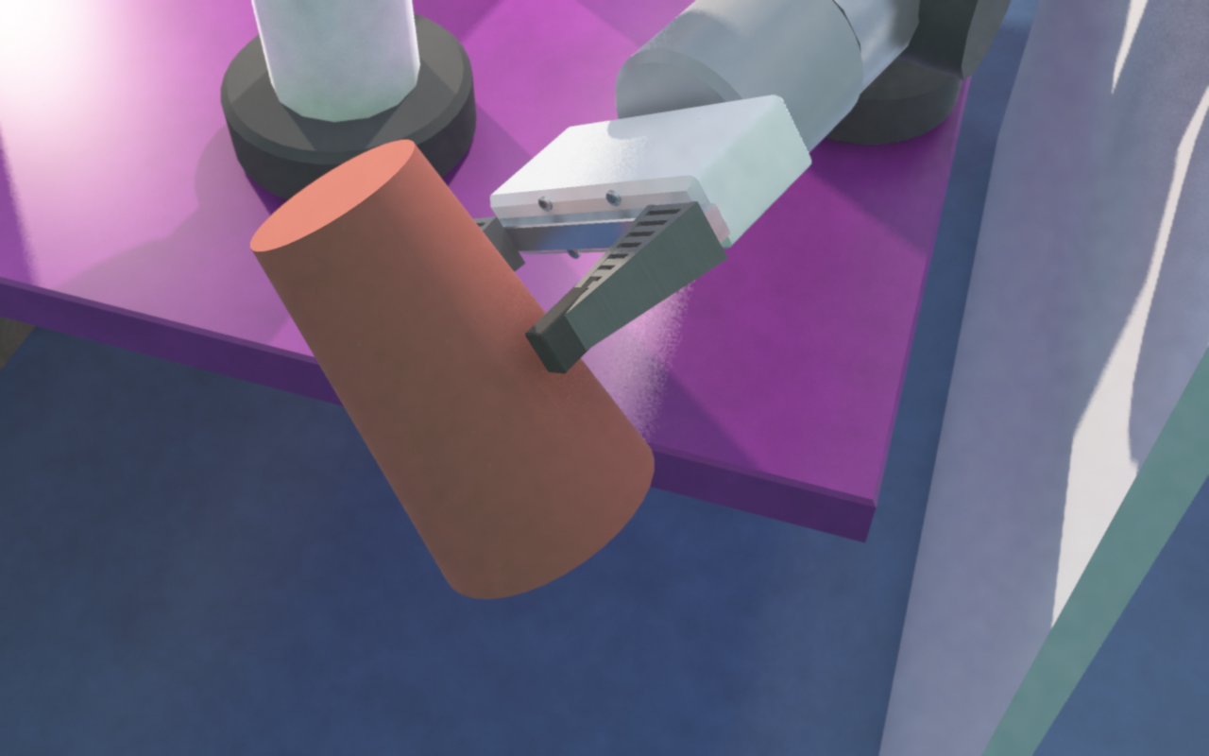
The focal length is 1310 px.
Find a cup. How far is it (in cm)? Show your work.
Location: (451, 375)
Edges: (323, 175), (581, 563)
Apparent size = √((581 − 323)² + (563 − 175)²) = 466 px
True size ≈ 12.8 cm
Distance from the camera = focal length × true size ÷ apparent size = 1310 × 12.8 ÷ 466 = 36.0 cm
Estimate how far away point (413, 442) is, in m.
0.348
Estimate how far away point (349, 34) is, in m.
0.568
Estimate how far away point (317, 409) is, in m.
1.442
